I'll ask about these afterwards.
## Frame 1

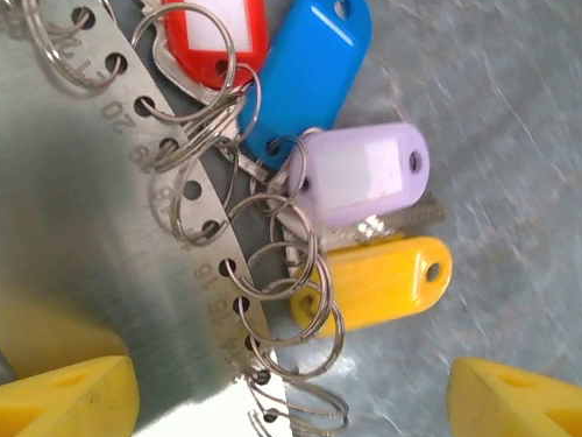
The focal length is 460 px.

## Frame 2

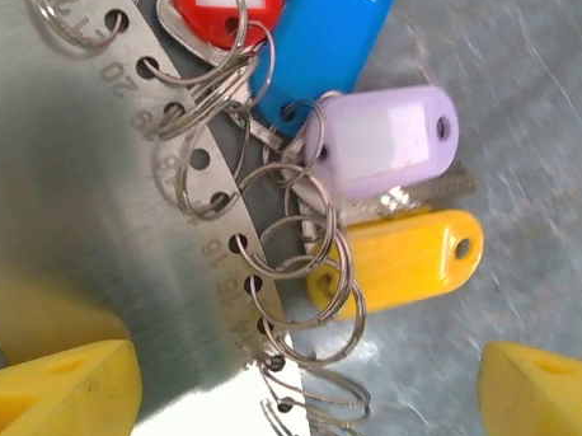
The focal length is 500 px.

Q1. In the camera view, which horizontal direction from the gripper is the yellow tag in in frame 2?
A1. Right

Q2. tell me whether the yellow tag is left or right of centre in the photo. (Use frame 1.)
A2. Right

